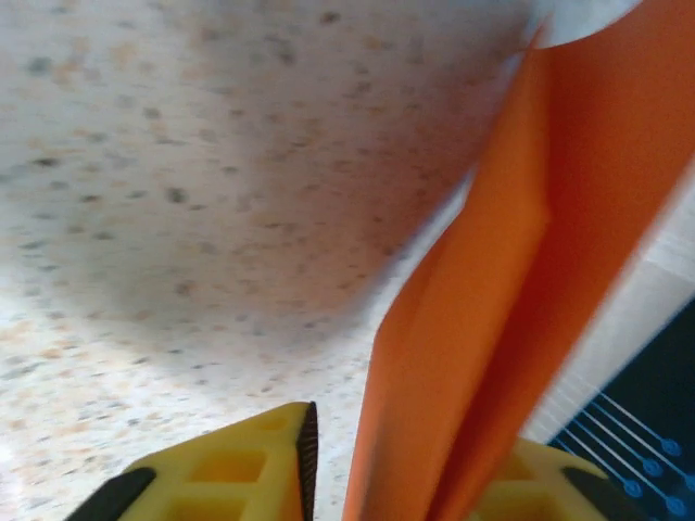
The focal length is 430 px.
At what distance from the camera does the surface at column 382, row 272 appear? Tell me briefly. Depth: 14.3 cm.
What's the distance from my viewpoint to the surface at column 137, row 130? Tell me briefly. Roughly 7.8 cm.
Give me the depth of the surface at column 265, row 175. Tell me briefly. About 9.8 cm from the camera.
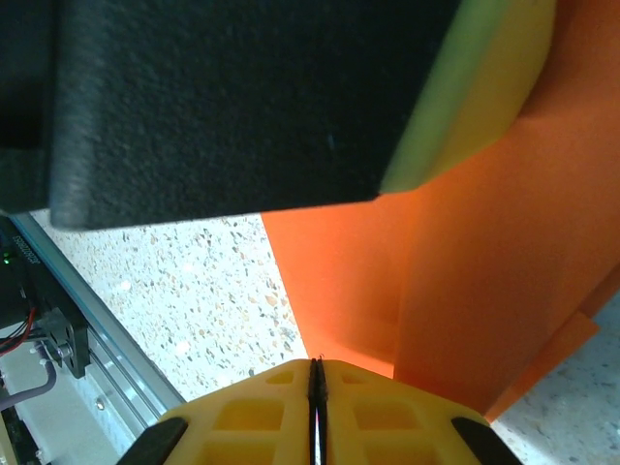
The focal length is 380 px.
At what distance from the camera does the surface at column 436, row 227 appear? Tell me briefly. Depth: 8.0 cm.
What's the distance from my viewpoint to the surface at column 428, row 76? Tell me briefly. Roughly 3.7 cm.
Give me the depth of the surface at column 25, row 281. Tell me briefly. About 30.5 cm from the camera.
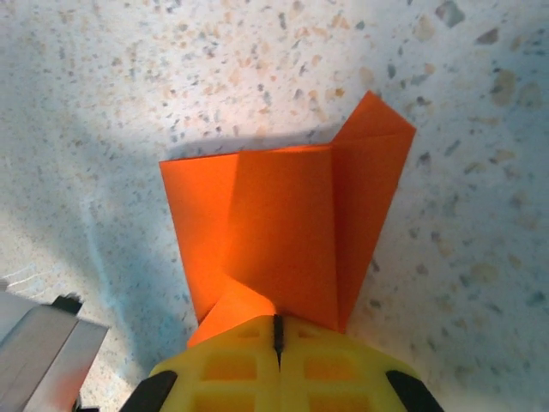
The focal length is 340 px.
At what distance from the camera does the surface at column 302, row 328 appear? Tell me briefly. Depth: 8.1 cm.
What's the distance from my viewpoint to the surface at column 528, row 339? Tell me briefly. Roughly 6.3 cm.
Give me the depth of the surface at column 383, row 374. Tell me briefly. About 6.1 cm from the camera.
